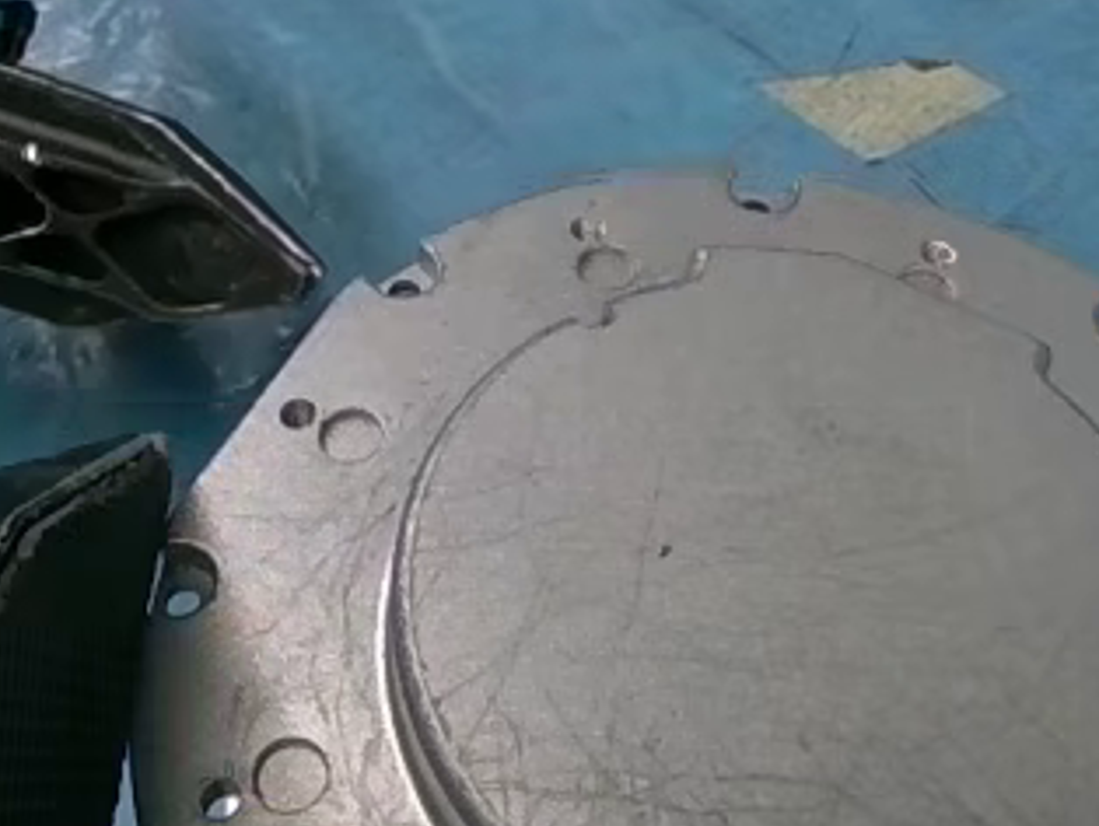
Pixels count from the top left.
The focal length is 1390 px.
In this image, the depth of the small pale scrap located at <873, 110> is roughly 8 inches.
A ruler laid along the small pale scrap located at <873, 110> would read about 1 inch.
